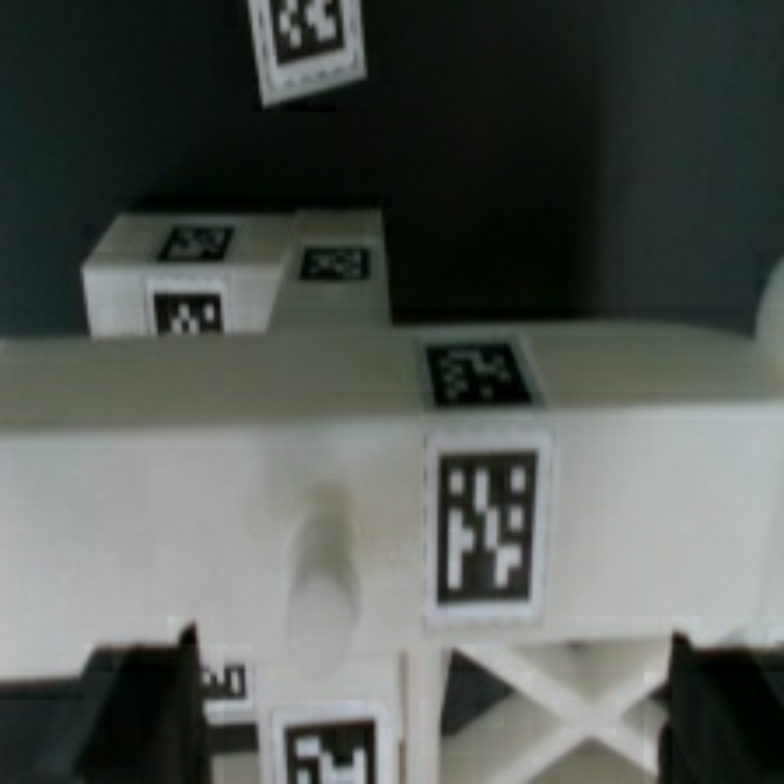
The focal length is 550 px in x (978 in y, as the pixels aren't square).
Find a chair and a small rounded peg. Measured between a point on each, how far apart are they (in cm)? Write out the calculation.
Chair: at (386, 439), depth: about 10.4 cm
Small rounded peg: at (323, 561), depth: about 9.4 cm
Gap across the image: about 1.5 cm
Depth gap = 10.4 - 9.4 = 1.0 cm
Distance = sqrt(gap across the image^2 + depth gap^2) = sqrt(1.5^2 + 1.0^2) = 1.8 cm
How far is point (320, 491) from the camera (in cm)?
10.5
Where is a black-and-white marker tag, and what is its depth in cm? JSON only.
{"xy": [488, 526], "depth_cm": 11.0}
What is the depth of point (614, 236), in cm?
20.5
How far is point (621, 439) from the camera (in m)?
0.108
